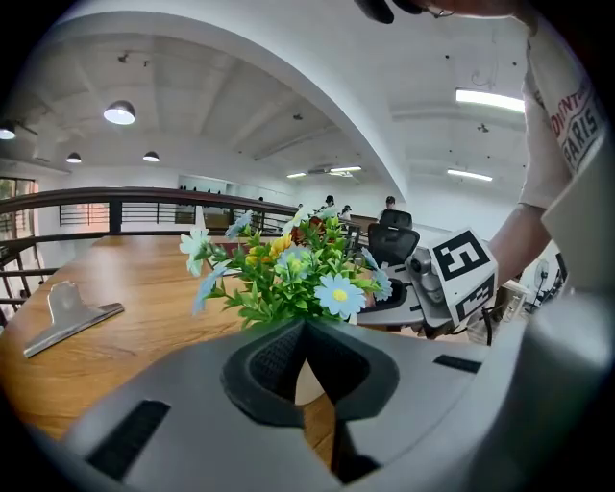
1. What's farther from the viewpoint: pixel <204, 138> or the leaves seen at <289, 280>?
Pixel <204, 138>
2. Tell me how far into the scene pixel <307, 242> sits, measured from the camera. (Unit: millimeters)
About 133mm
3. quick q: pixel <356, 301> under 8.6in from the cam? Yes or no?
Yes
